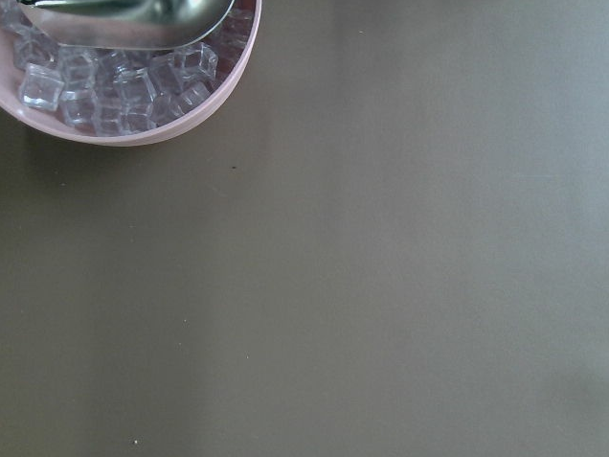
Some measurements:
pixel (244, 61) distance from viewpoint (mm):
292
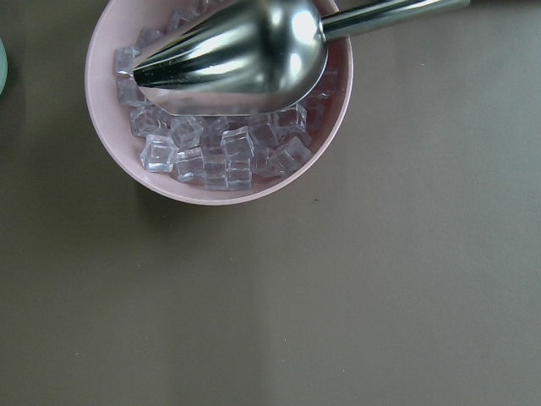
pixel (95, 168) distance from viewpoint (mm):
390
